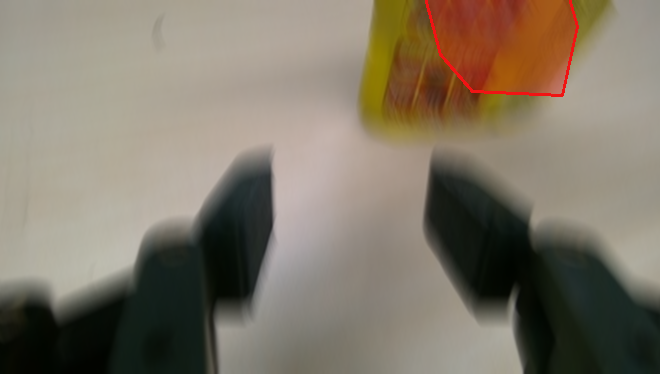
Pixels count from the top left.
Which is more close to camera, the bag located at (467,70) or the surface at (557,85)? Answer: bag located at (467,70)
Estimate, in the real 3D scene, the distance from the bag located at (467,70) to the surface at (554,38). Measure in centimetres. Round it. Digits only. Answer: 4
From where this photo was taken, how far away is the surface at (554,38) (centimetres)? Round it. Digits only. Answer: 16
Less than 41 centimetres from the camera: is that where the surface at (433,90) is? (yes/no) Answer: Yes
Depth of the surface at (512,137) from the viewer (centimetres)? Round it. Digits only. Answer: 21
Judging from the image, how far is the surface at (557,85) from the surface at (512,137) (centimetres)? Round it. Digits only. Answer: 8
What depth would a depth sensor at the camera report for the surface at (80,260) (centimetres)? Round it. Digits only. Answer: 15
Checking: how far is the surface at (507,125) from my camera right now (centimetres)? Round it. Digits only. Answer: 22
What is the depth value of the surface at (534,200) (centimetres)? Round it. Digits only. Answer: 18
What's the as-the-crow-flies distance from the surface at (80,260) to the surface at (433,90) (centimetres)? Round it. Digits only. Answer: 19
